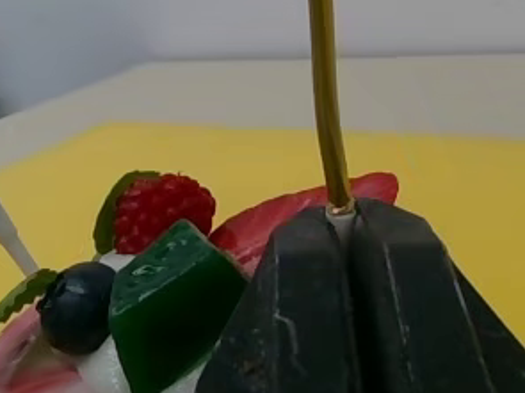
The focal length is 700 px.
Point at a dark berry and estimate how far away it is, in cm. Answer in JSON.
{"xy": [75, 304], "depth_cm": 11.8}
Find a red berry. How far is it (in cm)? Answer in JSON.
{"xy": [162, 200], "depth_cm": 13.4}
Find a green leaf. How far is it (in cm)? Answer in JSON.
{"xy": [36, 283], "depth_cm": 13.0}
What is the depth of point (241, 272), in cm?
11.4
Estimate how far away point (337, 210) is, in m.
0.098
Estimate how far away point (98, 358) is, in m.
0.114
